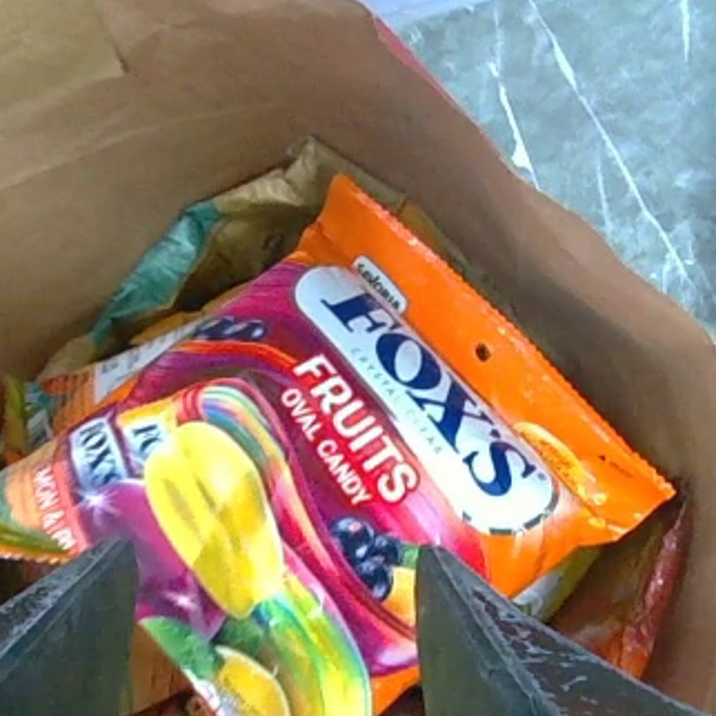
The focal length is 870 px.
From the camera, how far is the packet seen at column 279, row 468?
0.234 m.
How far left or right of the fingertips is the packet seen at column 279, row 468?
Left: 0.010 m.
